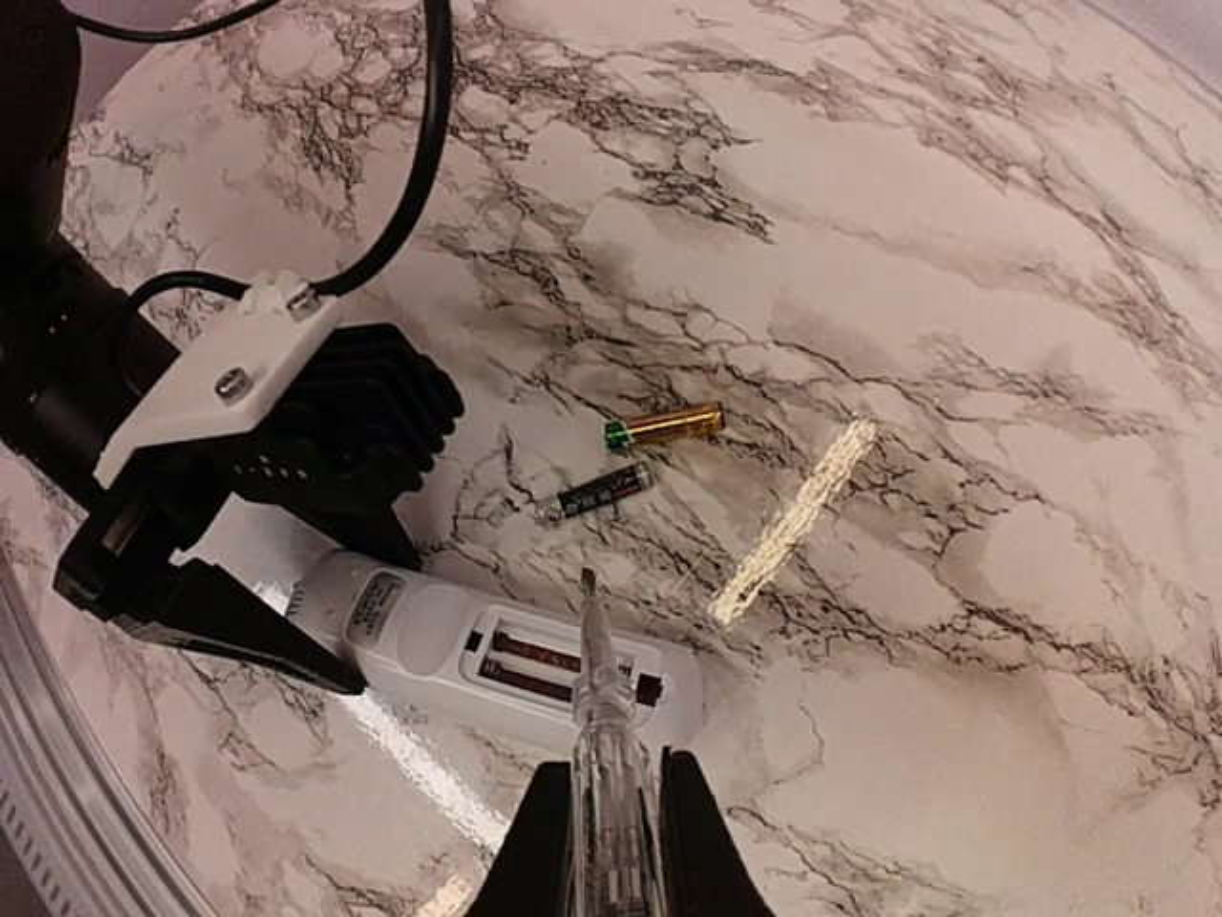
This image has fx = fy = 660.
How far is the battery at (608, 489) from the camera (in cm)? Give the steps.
Actual span: about 4.3 cm
Opposite edges: (539, 517), (649, 473)
Span in pixels = sqrt((649 - 539)^2 + (517 - 473)^2) = 118 px
Depth = focal length * actual span / span in pixels = 660 * 4.3 / 118 = 24.1 cm
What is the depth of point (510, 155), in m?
0.290
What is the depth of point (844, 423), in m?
0.231
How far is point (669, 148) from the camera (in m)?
0.277
